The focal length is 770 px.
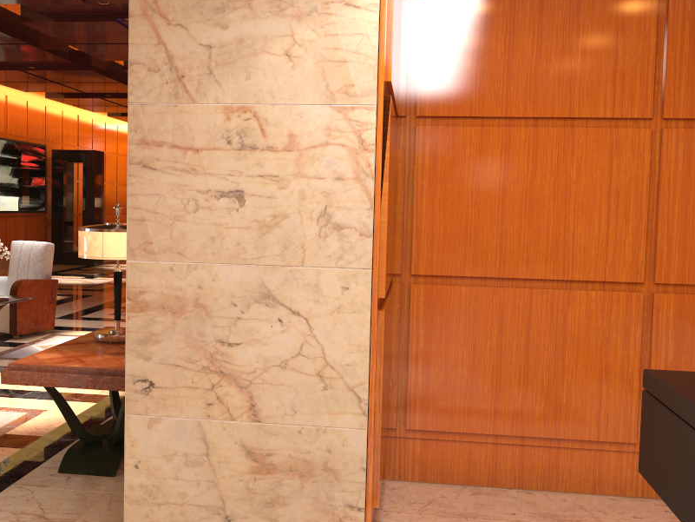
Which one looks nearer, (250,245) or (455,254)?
(250,245)

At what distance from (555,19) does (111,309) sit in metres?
7.64

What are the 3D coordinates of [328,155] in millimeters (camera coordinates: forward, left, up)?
(2816, 71, 389)

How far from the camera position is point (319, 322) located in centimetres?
286

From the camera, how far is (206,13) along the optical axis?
2.82 meters

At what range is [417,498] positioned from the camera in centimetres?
382

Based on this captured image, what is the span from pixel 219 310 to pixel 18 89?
38.1 ft

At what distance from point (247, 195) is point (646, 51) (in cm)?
217

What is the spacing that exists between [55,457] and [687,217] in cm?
354

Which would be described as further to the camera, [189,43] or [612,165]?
[612,165]

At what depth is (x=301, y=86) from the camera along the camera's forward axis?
2806mm

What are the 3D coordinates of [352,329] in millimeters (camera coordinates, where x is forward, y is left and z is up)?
(2852, -19, -253)

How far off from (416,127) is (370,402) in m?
1.59

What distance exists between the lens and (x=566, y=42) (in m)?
3.79

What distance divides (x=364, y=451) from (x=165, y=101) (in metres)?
1.51

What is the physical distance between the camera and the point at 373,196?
281 centimetres

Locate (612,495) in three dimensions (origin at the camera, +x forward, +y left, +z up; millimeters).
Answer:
(3965, -1335, -1184)

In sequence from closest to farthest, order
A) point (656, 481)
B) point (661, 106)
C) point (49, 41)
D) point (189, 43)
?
point (656, 481)
point (189, 43)
point (661, 106)
point (49, 41)

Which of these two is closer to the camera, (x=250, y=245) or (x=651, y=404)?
(x=651, y=404)

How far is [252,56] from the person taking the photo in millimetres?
2815

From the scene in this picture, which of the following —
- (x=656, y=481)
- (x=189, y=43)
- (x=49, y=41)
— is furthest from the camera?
(x=49, y=41)

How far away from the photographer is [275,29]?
2.80 metres

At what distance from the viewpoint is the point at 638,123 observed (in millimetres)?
3807
